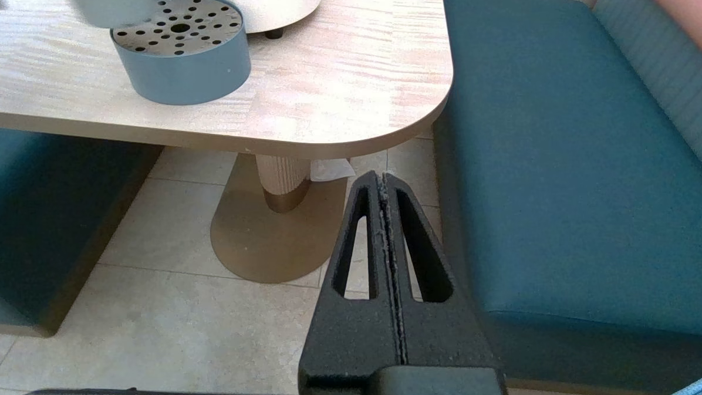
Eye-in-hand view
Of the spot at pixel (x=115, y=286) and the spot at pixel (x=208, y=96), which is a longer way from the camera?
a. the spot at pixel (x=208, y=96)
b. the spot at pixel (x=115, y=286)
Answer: b
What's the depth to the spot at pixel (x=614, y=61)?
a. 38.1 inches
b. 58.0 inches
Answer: a
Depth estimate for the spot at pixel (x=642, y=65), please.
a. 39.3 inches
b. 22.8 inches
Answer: a
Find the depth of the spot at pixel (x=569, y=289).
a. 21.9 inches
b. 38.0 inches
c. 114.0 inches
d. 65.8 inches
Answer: a
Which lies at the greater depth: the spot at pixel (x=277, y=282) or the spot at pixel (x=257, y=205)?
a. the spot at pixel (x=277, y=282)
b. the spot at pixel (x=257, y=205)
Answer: b
